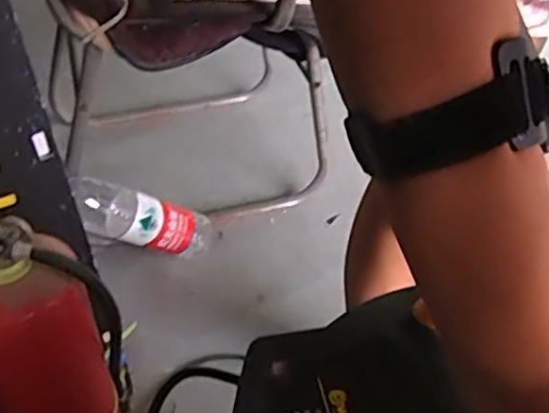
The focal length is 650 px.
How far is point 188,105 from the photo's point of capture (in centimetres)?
151.0

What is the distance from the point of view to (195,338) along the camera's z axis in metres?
1.051

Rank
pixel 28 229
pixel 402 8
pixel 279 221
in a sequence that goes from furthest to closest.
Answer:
pixel 279 221 > pixel 28 229 > pixel 402 8

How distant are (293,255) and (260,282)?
9.4cm

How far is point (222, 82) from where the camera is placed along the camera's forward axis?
1.555m

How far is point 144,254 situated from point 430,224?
3.138 ft

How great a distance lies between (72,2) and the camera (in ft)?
3.063

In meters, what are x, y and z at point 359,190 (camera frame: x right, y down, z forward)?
(0.172, -0.032, 1.292)

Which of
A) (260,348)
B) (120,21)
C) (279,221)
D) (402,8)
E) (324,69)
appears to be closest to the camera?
(402,8)

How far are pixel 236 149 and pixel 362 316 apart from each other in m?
1.098

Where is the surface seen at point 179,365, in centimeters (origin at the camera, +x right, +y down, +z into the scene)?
(-14.6, 24.6, 102.3)

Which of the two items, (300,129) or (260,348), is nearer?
(260,348)

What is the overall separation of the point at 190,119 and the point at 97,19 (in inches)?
21.21

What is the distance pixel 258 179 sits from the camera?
4.604 feet

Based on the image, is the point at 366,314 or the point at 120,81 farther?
the point at 120,81

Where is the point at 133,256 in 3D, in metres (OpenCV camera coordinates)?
(-0.237, 0.085, 1.125)

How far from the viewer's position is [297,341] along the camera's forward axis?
36.4 centimetres

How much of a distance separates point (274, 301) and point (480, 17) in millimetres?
932

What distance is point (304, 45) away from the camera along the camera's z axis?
1.124 metres

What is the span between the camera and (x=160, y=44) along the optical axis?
99.4 cm

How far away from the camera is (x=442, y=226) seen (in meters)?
0.219

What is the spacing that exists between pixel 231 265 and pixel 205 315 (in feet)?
0.400

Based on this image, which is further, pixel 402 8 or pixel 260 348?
pixel 260 348
